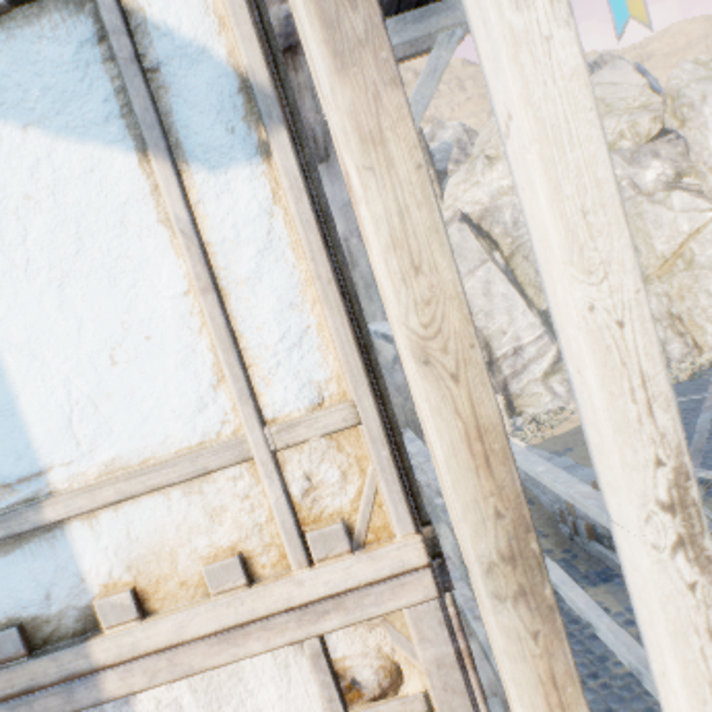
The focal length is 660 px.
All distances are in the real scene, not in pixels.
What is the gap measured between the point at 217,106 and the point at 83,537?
1.70 meters

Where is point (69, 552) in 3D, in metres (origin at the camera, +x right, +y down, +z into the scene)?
(-1.13, 0.77, 2.48)

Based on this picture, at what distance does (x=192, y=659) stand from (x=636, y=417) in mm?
1899

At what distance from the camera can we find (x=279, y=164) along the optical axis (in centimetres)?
243

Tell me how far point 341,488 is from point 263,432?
376 millimetres

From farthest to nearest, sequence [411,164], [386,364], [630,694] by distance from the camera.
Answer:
[630,694] → [386,364] → [411,164]

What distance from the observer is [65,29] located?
241 centimetres

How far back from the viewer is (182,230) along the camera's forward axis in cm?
242

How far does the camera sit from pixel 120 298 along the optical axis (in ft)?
8.05

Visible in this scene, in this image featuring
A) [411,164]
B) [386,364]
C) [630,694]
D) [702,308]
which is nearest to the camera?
[411,164]

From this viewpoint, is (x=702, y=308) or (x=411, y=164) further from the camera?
(x=702, y=308)

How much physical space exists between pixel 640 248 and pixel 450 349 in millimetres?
34034

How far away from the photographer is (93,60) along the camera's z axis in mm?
2418

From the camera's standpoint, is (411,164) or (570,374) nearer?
(411,164)

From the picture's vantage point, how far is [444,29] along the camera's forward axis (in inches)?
198

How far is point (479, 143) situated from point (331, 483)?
43061mm

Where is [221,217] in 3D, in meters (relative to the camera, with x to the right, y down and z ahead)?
(-0.50, -0.50, 2.47)

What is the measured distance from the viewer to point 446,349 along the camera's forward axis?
233 centimetres

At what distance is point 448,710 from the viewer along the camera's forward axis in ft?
8.37

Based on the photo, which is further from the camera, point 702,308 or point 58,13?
point 702,308

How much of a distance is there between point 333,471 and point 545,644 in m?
1.01

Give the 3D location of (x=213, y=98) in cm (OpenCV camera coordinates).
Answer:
(-52, -92, 245)

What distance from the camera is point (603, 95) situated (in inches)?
1574
